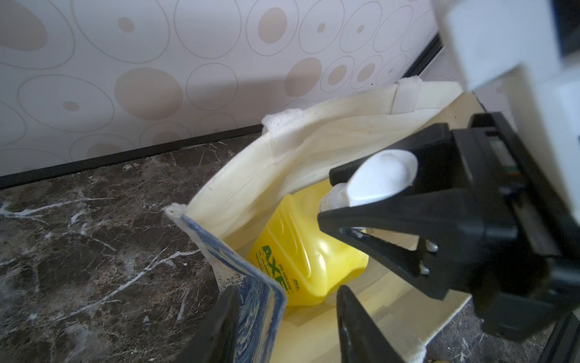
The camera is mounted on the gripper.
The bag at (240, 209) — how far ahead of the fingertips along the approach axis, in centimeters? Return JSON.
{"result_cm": 8.2}
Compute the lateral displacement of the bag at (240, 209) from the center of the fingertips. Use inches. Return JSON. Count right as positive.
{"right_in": -1.6}
